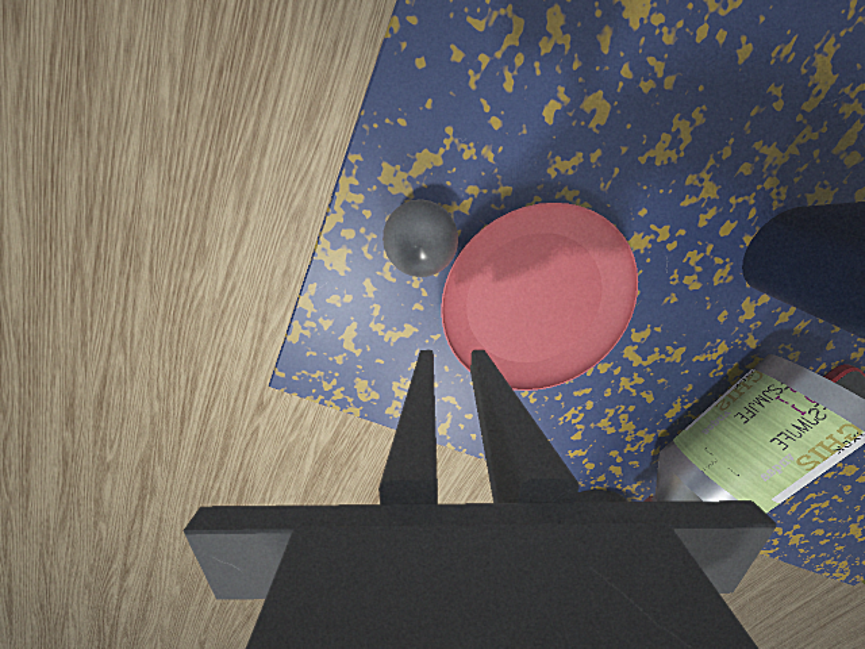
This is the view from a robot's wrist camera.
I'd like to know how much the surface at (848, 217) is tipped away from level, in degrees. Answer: Approx. 82 degrees.
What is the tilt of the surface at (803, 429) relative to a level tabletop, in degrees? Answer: Approx. 43 degrees.
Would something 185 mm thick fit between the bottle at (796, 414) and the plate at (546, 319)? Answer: Nope.
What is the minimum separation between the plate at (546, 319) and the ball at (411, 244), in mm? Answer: Approx. 6 mm.
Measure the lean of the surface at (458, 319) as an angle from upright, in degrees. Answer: Approx. 69 degrees.
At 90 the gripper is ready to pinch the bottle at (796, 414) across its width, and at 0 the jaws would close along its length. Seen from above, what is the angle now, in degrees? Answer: Approx. 58 degrees.
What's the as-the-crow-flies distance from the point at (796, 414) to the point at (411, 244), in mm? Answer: Approx. 269 mm.
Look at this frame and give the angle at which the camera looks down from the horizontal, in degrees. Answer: Approx. 67 degrees.
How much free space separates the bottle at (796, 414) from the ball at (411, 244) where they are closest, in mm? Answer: Approx. 236 mm.
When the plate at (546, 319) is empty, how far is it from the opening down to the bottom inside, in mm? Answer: Approx. 10 mm.
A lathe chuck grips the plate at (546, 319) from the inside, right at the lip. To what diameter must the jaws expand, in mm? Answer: Approx. 129 mm.
